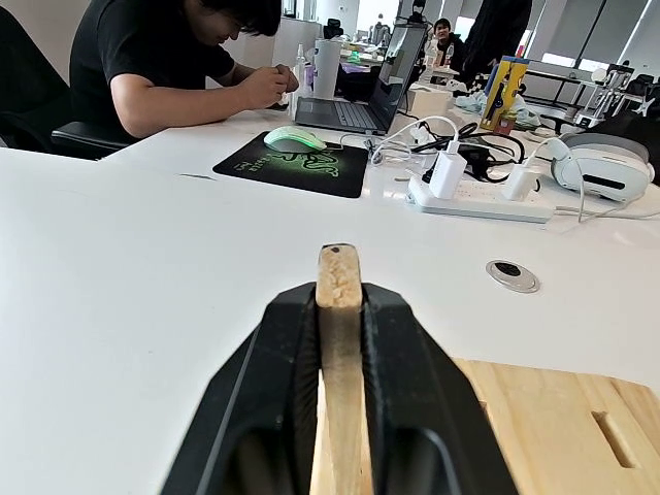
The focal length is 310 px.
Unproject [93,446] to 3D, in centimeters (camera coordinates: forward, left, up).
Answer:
(17.7, 13.9, -10.0)

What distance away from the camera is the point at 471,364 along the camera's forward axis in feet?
0.737

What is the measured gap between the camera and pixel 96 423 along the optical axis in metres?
0.186

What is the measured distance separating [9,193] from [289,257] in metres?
0.345

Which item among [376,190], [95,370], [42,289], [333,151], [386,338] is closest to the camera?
[386,338]

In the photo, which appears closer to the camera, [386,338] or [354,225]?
[386,338]

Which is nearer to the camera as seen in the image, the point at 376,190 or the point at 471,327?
the point at 471,327

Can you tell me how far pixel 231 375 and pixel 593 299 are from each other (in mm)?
426

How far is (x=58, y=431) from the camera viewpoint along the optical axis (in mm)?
179

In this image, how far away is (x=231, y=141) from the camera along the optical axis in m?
0.629

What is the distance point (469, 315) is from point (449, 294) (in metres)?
0.031

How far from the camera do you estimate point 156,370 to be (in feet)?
0.716

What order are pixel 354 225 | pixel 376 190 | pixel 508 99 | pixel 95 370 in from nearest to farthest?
pixel 95 370
pixel 354 225
pixel 376 190
pixel 508 99

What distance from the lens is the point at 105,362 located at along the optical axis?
8.58 inches

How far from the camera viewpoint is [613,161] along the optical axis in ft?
1.903

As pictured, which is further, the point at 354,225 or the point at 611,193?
the point at 611,193

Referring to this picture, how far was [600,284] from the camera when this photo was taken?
38.0cm

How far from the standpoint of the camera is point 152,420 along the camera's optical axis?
0.631 feet

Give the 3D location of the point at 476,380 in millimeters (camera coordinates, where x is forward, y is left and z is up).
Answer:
(215, -96, -75)

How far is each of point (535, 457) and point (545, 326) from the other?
0.167 meters

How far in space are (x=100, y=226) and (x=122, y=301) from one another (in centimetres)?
13.3

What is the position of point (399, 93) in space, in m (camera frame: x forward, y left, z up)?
(0.793, -0.159, 0.450)

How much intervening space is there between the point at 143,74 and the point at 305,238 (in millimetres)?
568
